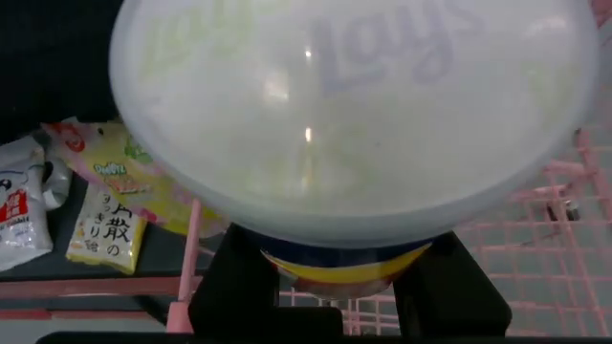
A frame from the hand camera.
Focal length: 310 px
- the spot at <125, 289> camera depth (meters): 0.47
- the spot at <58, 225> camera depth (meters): 0.53
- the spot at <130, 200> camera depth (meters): 0.38
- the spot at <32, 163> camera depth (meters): 0.54
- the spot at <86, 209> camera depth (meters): 0.49
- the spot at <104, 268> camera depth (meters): 0.47
